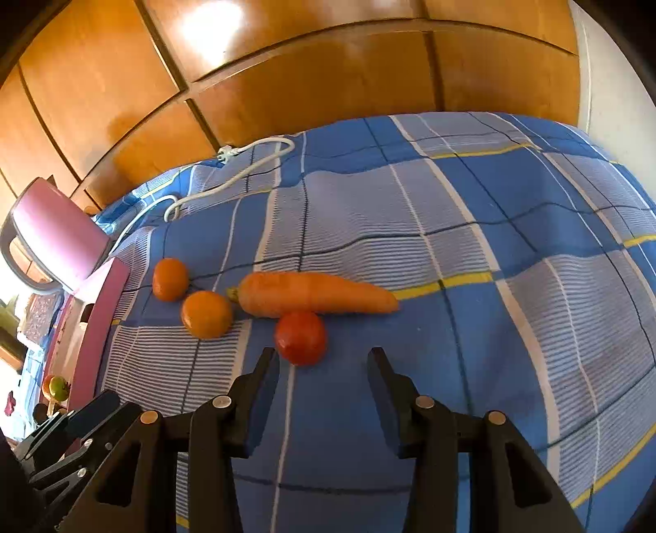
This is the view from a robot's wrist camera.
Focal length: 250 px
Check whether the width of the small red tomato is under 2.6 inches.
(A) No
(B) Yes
B
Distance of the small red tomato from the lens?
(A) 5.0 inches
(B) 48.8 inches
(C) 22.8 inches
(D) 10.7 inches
A
